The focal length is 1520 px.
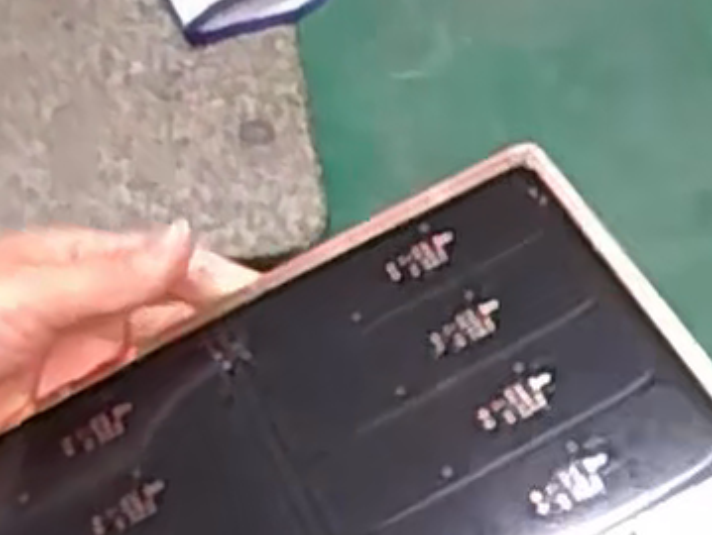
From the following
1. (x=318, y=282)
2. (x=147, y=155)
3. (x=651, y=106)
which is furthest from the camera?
(x=651, y=106)

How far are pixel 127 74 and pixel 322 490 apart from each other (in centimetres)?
31.6

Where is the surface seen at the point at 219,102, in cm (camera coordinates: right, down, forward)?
(-6.3, -7.6, 70.1)

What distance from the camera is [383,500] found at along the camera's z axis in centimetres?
44.8

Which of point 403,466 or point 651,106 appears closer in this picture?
point 403,466

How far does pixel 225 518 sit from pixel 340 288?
0.09 metres

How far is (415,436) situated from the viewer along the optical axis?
1.499 ft

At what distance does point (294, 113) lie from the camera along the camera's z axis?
2.282ft

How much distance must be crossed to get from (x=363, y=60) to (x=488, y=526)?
1.07 metres

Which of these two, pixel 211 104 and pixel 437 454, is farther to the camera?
pixel 211 104

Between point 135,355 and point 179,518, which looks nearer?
point 179,518

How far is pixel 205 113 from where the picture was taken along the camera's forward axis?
699 mm

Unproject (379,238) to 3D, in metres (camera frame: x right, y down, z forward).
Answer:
(0.008, -0.010, 0.509)

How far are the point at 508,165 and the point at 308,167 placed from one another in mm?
176

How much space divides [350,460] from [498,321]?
0.06m

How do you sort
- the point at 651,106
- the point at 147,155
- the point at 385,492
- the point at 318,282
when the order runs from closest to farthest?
the point at 385,492 < the point at 318,282 < the point at 147,155 < the point at 651,106

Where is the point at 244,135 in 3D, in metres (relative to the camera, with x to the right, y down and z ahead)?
(-0.050, -0.060, 0.692)

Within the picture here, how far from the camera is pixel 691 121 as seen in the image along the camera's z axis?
55.62 inches

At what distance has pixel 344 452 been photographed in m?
0.46

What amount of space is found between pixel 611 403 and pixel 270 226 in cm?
25.0

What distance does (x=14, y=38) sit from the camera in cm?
72.6

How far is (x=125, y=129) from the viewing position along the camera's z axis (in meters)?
0.69

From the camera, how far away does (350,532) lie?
446 millimetres
